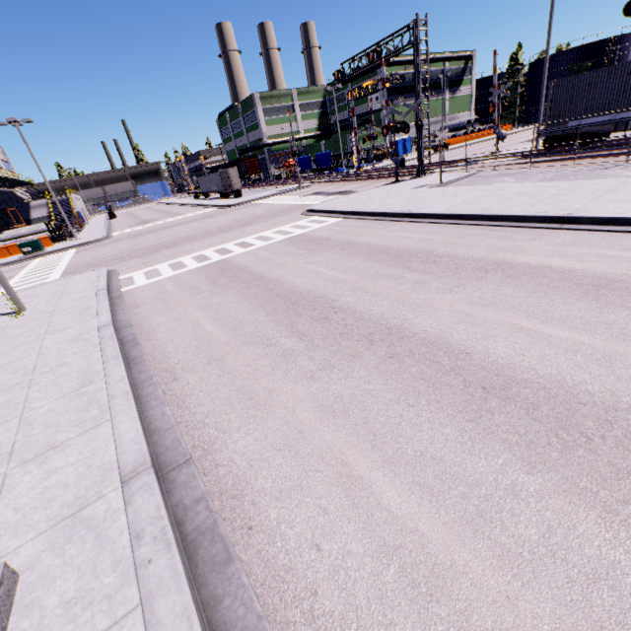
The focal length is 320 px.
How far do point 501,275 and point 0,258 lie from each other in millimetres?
38501

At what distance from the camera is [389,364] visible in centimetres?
496

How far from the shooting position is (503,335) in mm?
5062

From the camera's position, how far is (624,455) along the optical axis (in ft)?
10.0

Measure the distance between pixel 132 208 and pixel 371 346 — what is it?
303 feet

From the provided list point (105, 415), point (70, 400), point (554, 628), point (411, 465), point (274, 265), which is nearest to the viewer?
point (554, 628)

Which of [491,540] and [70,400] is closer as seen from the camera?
[491,540]

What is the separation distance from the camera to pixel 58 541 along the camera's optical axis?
308cm

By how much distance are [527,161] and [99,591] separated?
83.8 feet

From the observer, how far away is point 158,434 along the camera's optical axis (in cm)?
445

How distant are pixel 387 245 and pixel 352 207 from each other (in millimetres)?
7315

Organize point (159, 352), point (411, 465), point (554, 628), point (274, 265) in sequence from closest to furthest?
point (554, 628), point (411, 465), point (159, 352), point (274, 265)

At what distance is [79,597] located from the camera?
2.60 metres

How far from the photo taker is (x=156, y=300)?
1006 centimetres

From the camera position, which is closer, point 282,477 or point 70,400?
point 282,477

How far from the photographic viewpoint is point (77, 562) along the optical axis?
286 cm

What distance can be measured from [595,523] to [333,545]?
2197 millimetres

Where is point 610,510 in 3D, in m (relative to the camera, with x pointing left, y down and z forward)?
(-2.50, 1.65, 2.67)

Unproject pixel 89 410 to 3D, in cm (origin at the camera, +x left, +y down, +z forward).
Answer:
(354, 149, 493)

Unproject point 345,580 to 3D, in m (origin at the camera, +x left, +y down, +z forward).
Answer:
(-0.25, 2.17, 2.59)

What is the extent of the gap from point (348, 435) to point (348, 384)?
3.15 ft

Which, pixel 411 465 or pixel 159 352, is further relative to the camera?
pixel 159 352

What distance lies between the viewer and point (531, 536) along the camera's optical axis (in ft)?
8.56
